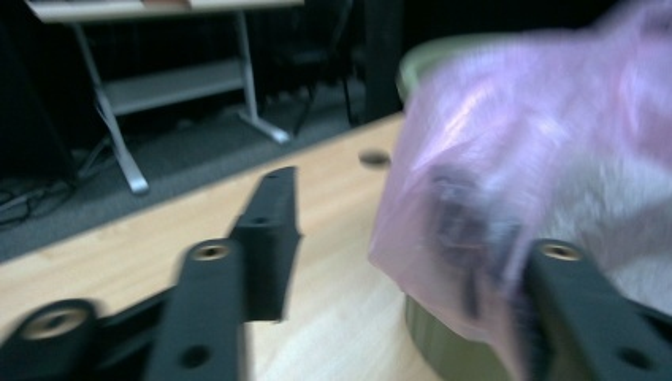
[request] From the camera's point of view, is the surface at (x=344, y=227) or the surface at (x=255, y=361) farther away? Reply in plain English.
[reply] I think the surface at (x=344, y=227).
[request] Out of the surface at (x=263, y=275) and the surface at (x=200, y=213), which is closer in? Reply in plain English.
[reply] Looks like the surface at (x=263, y=275).
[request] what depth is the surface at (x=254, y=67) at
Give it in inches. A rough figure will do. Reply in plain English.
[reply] Close to 85 inches.
